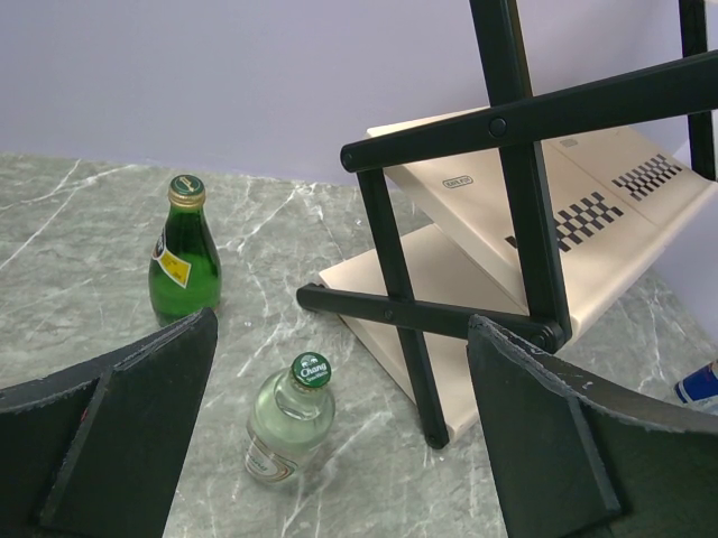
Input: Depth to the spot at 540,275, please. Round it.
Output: around 30 cm
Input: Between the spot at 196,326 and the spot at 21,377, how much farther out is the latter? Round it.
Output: around 26 cm
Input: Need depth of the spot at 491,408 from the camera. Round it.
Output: around 12 cm
